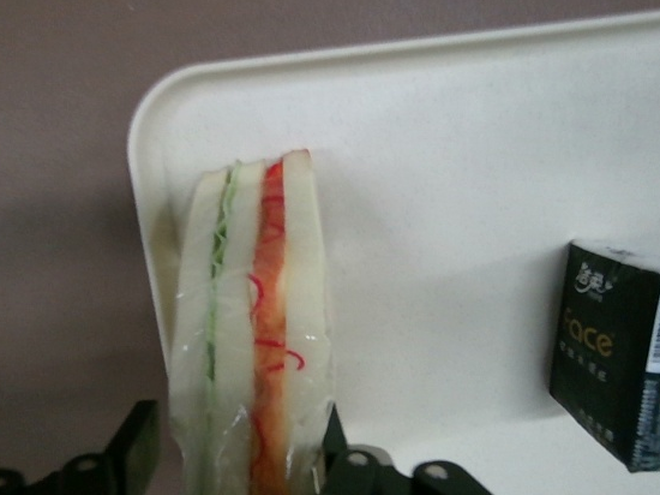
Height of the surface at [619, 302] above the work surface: 0.05 m
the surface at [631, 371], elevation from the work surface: 0.06 m
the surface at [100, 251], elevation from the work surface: 0.00 m
